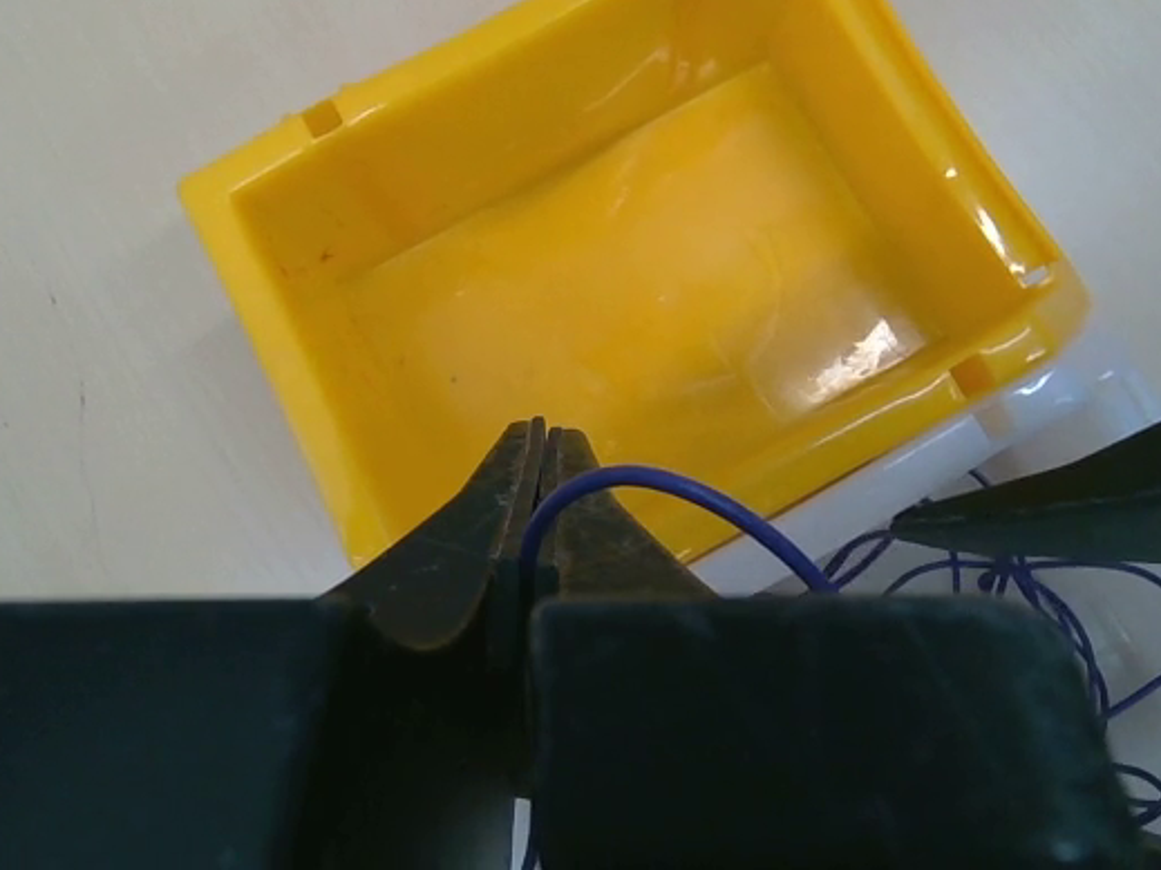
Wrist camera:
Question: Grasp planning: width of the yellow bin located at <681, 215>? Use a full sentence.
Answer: The real-world width of the yellow bin located at <681, 215> is close to 12 centimeters.

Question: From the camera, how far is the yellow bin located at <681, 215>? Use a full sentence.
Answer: The depth of the yellow bin located at <681, 215> is 25 centimeters.

